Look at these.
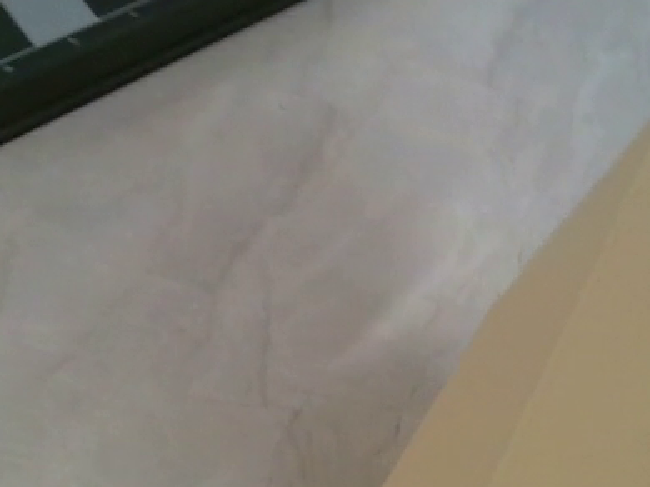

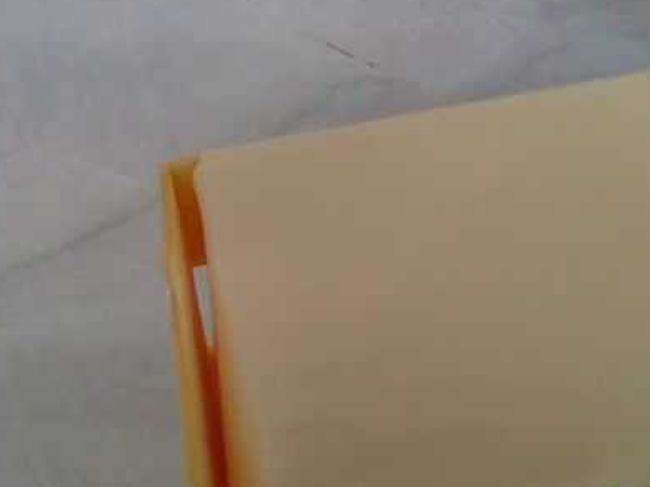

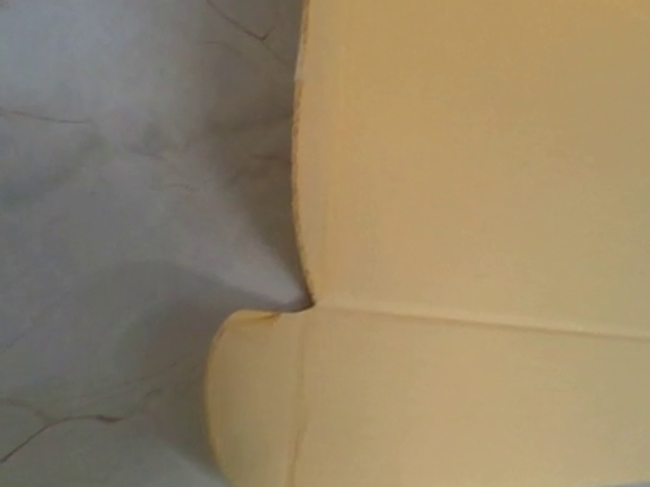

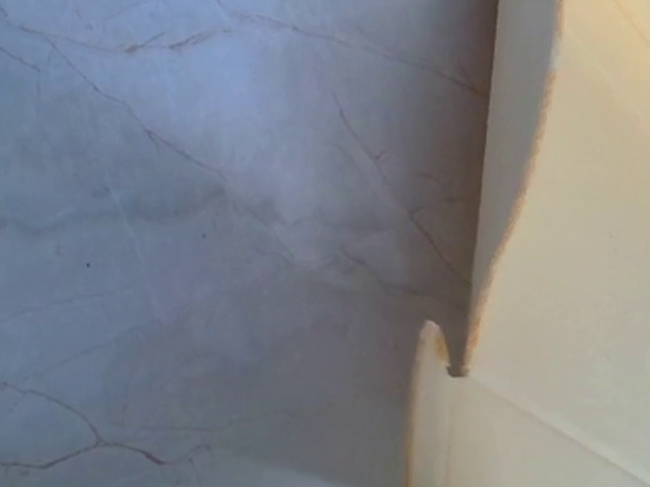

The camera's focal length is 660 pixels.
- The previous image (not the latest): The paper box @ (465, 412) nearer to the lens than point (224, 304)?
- No
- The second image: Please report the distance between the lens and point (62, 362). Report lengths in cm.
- 15.1cm
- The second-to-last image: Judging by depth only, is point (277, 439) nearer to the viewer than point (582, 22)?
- Yes
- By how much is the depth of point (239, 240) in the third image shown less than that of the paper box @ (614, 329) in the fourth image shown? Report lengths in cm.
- 6.3cm
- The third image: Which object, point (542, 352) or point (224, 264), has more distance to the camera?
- Point (542, 352)
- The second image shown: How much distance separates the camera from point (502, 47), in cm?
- 21.4cm
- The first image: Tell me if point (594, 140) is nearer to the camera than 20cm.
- No
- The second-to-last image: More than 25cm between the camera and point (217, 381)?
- No
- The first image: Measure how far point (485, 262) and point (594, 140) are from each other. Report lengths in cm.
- 13.8cm
